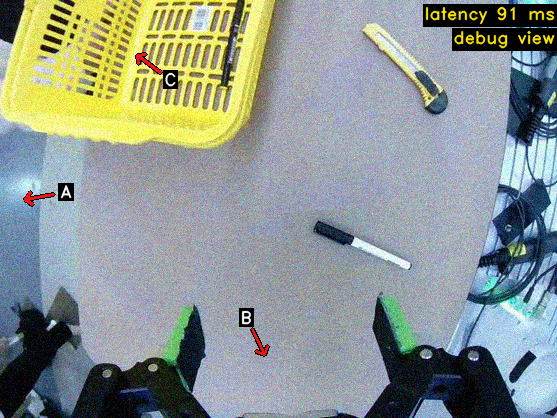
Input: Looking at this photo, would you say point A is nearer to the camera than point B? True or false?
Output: False
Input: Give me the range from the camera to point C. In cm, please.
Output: 37.4
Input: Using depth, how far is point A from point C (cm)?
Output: 168.5
